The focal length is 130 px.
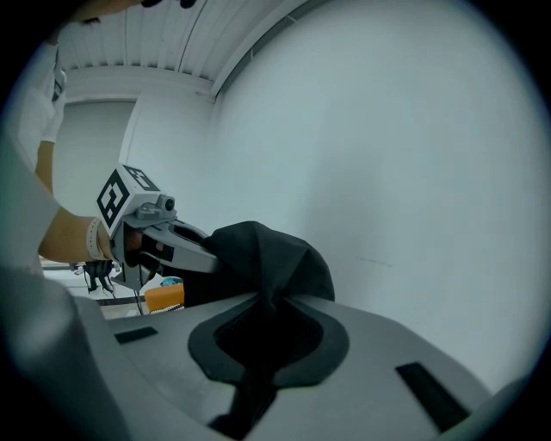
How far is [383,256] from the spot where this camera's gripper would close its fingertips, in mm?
318

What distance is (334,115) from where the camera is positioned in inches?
13.02

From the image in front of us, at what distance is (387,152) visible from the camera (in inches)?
9.47

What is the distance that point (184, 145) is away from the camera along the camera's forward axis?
3.670 feet

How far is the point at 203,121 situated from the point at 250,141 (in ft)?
3.674

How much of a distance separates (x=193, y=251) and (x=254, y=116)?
2.885 feet

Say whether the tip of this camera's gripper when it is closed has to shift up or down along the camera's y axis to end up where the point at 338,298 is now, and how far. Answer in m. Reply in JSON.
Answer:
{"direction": "down", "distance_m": 0.184}

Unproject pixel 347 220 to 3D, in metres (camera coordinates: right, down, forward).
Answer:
(0.200, -0.004, 0.335)

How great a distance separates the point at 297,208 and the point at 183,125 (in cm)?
160.5

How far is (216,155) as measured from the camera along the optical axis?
108.6 centimetres

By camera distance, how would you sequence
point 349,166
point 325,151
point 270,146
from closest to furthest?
1. point 349,166
2. point 325,151
3. point 270,146

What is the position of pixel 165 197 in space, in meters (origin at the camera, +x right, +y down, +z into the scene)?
(-0.165, -0.037, 0.159)

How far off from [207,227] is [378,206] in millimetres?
1369

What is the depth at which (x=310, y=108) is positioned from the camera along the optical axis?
1.284 feet

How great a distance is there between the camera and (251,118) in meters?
0.690

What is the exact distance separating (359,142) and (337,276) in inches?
15.40

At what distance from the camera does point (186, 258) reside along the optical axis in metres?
0.121

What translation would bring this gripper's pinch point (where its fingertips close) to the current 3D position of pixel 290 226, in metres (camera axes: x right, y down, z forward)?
(0.064, -0.039, 0.384)

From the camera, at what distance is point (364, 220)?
300 mm

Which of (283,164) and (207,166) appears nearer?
(283,164)

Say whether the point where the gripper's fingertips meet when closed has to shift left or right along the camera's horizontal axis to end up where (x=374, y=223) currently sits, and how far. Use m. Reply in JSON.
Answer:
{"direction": "right", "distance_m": 0.256}

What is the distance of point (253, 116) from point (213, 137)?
0.790 meters

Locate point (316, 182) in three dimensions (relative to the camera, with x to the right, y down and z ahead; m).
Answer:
(0.133, -0.131, 0.403)

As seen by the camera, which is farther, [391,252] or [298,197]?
[298,197]

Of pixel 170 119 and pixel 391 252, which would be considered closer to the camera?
pixel 391 252

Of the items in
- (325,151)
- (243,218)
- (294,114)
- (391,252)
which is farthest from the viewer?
(243,218)

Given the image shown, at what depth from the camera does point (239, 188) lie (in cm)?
78.0
